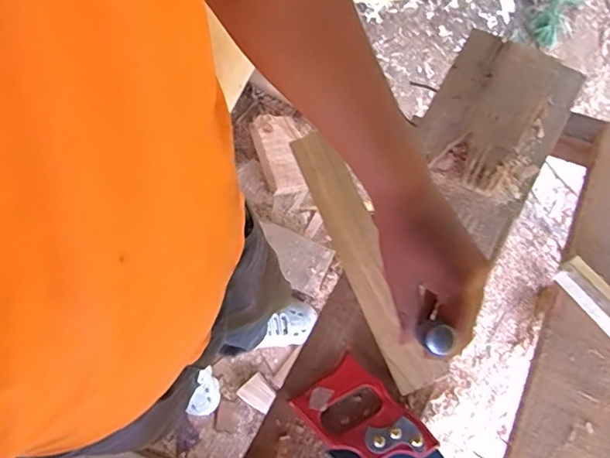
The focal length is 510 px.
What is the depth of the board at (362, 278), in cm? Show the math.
Edge pixels: (302, 137), (427, 386)
Physical span ≈ 32.8 cm
Span in pixels = √((427 - 302)² + (386 - 137)²) = 279 px
Distance = focal length · physical span / span in pixels = 510 · 32.8 / 279 = 60.0 cm
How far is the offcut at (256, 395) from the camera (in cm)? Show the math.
Edge pixels: (239, 387), (267, 412)
Physical span ≈ 8.9 cm
Span in pixels = √((267 - 239)² + (412 - 387)²) = 38 px
Distance = focal length · physical span / span in pixels = 510 · 8.9 / 38 = 119.4 cm
